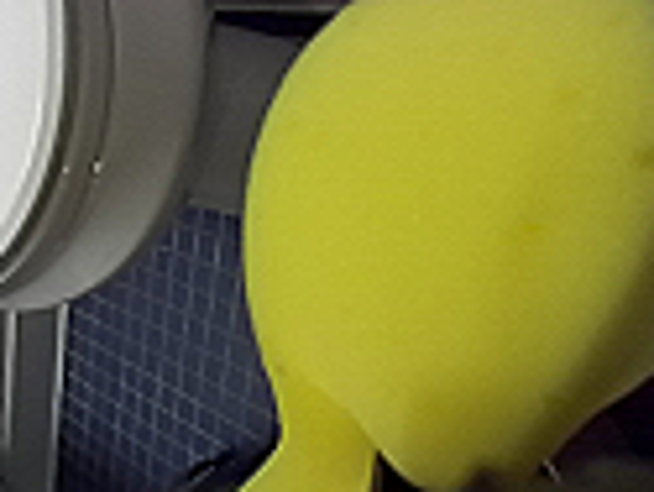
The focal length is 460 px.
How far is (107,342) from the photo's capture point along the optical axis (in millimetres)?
972

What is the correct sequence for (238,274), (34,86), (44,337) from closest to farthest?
(34,86) < (238,274) < (44,337)

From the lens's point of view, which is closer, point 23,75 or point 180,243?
point 23,75

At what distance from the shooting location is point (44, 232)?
0.873 ft

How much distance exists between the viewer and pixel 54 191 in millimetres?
251

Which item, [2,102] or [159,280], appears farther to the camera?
[159,280]

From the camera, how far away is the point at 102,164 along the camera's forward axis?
0.856 ft

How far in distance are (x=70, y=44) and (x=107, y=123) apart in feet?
0.134

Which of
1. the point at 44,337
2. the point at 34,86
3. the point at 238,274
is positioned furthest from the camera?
the point at 44,337

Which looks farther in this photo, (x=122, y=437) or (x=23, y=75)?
(x=122, y=437)

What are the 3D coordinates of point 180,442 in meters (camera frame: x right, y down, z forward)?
(-0.279, 0.375, 0.876)

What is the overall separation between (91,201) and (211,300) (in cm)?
55.2

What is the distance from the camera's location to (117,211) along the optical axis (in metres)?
0.288

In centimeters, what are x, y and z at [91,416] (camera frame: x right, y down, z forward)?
(-52.1, 37.8, 102.5)

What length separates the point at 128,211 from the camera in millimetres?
292

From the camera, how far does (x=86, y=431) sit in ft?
3.411

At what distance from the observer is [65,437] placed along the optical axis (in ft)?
3.565

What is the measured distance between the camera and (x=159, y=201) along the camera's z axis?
11.75 inches

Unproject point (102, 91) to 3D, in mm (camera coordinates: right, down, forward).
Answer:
(-116, -80, 241)

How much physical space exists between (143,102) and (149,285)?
2.261 feet

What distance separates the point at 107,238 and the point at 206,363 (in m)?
0.572

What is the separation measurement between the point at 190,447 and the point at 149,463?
0.140m

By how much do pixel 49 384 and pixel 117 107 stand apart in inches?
40.84
